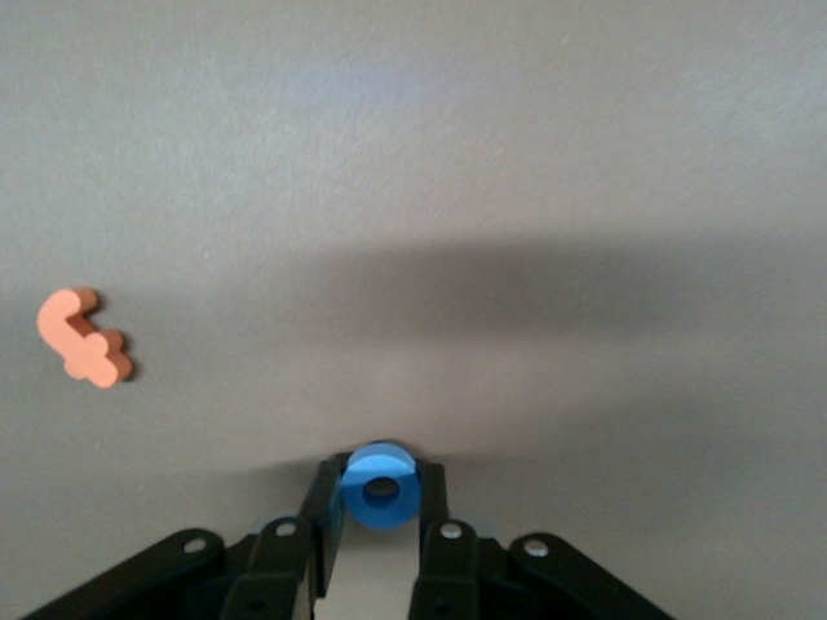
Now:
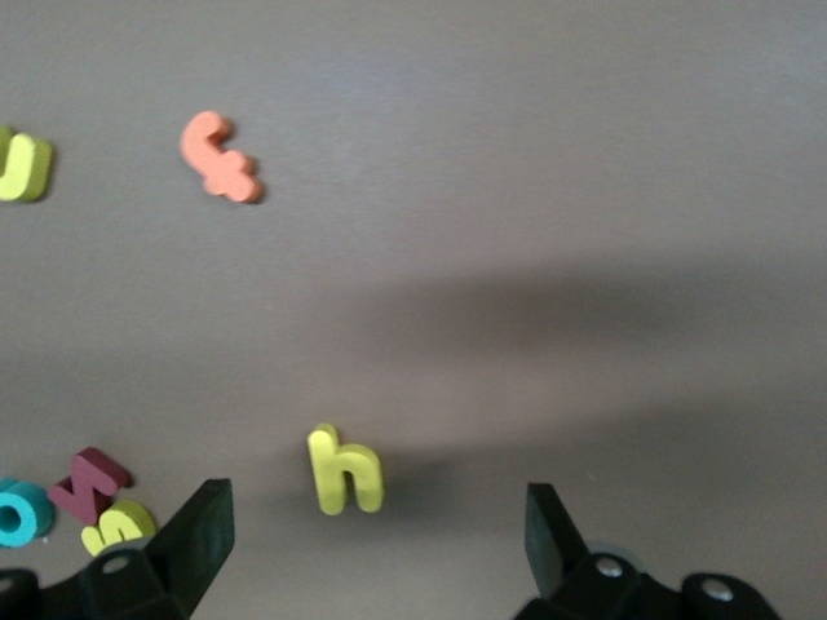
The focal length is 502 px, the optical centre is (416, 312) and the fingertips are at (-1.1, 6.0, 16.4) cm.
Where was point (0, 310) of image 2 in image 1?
out of view
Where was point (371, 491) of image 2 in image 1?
out of view
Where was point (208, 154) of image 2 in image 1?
[69, 334]
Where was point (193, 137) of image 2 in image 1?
[51, 316]
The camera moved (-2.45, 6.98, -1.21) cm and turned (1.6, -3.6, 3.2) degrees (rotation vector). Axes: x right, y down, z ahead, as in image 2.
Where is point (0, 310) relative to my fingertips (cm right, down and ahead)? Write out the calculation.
Same point in image 1: out of view, so can't triangulate
Depth: about 19.0 cm
Right of the camera: about -16.0 cm
Down from the camera: about -0.1 cm
Offset = (right, down, depth) - fingertips = (-16.0, -0.1, 19.0) - (-1.1, 6.0, 16.4) = (-14.9, -6.1, 2.6) cm
Between the fingers? no
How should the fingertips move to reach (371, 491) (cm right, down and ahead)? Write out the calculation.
Same point in image 1: out of view, so can't triangulate
Depth: about 18.3 cm
Right of the camera = (x - centre x) * depth / focal length = (371 - 416) * 18.3 / 502 = -1.6 cm
Down from the camera = (y - centre y) * depth / focal length = (491 - 312) * 18.3 / 502 = 6.5 cm
Offset = (right, down, depth) - fingertips = (-1.6, 6.5, 18.3) - (-1.1, 6.0, 16.4) = (-0.5, 0.5, 1.9) cm
Between the fingers? no
